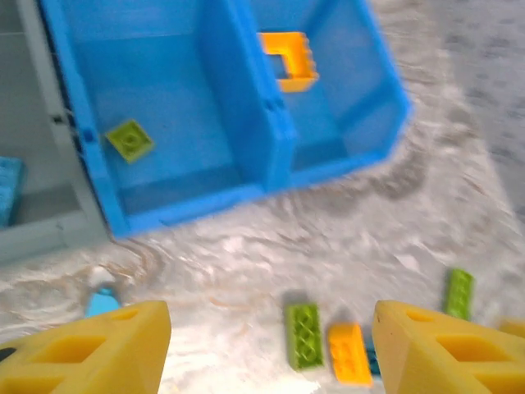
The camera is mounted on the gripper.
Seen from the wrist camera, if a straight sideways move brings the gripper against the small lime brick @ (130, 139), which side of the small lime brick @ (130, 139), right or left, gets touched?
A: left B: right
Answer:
B: right
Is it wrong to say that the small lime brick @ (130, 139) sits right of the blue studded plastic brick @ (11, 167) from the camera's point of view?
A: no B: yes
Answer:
A: no
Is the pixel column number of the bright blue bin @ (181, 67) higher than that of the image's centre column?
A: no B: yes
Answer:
A: no
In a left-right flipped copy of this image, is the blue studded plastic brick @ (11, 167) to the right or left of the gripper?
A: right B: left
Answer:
A: right
